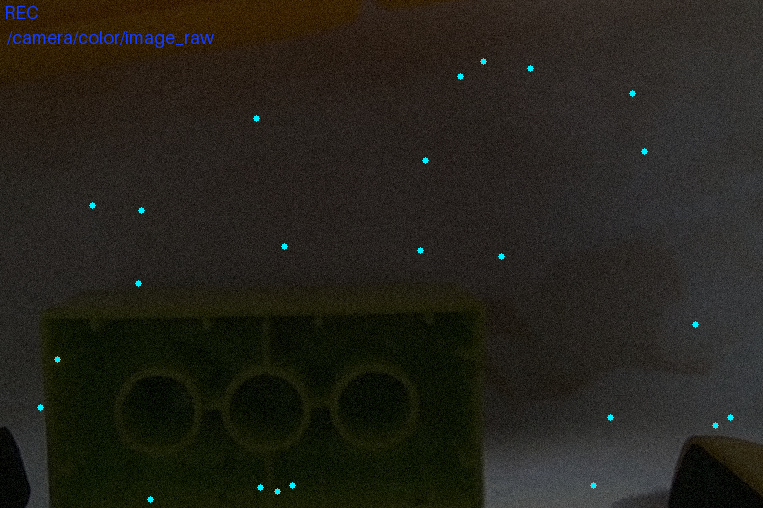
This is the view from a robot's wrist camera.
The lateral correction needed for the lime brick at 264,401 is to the left.
